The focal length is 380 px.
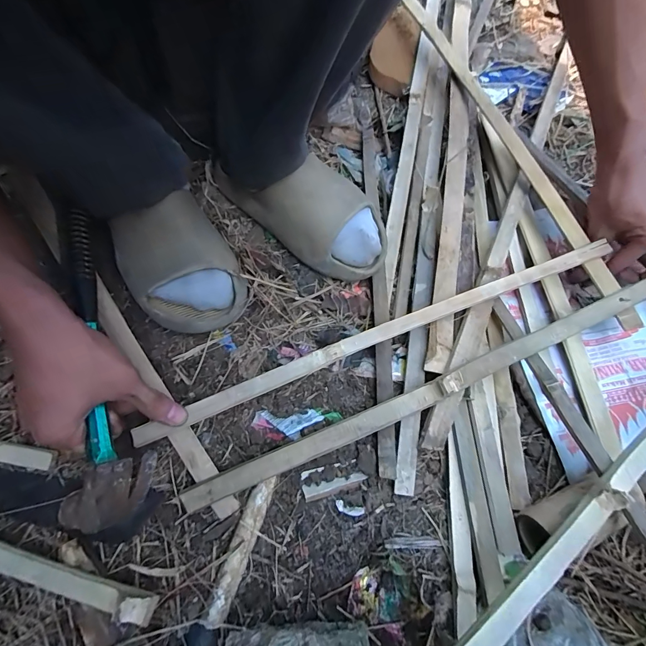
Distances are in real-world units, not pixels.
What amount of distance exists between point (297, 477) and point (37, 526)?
24.2cm

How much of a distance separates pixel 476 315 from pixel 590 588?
0.826ft

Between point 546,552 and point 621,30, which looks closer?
point 546,552

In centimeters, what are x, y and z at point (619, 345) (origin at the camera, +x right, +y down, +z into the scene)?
(32.9, 2.5, 40.5)

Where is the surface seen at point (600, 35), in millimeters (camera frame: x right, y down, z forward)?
(233, -241, 306)

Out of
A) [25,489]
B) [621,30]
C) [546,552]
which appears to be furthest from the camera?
[25,489]

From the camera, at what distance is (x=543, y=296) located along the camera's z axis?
42.5 cm

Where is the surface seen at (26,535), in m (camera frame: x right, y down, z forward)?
(-0.267, 0.192, 0.350)

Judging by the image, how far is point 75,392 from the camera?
0.28m

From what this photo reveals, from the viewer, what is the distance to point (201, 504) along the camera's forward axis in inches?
13.27

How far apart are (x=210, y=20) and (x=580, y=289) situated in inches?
18.32

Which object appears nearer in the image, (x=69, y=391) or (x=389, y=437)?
(x=69, y=391)

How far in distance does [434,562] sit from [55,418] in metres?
0.33

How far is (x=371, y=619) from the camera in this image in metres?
0.32

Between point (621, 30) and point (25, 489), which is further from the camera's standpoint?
point (25, 489)

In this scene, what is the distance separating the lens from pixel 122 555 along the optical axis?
338 millimetres

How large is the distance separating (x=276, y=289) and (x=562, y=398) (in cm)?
30.6

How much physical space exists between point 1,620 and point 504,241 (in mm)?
599

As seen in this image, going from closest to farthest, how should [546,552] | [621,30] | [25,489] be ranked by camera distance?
1. [546,552]
2. [621,30]
3. [25,489]

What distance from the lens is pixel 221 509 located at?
34.7 centimetres

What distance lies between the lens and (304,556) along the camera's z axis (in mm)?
328

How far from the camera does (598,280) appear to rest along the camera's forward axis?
0.39 meters

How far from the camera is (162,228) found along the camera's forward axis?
0.40 m
